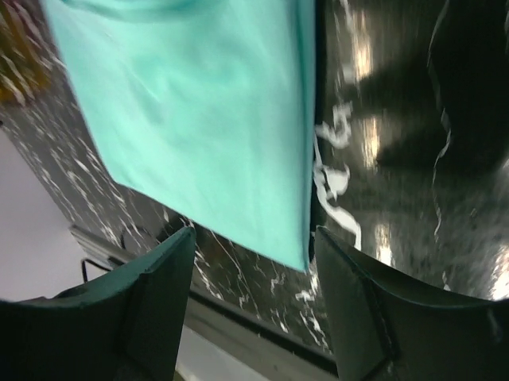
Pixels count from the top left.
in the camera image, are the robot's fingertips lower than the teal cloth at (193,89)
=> Yes.
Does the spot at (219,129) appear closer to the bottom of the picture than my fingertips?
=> No.
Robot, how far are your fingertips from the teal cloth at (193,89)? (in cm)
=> Distance is 9.3 cm.
